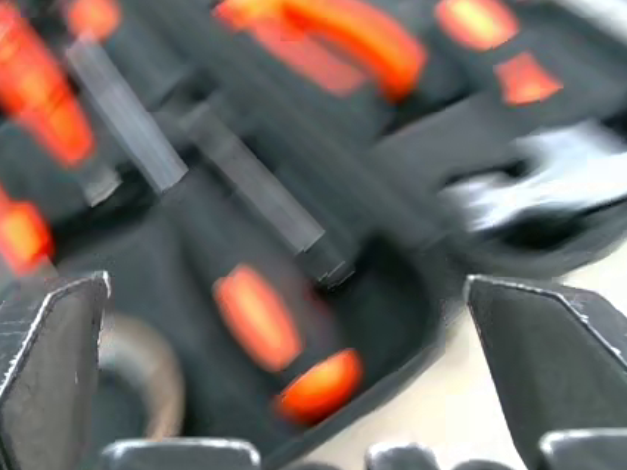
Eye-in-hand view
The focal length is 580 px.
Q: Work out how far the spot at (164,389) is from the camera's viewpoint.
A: About 14.5 cm.
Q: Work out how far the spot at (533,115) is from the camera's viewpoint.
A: About 22.5 cm.
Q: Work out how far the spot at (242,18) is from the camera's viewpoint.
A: About 24.6 cm.
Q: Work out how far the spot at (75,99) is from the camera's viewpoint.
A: About 21.5 cm.
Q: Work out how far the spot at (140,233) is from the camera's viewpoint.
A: About 17.4 cm.
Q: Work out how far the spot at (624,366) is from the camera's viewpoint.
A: About 6.7 cm.
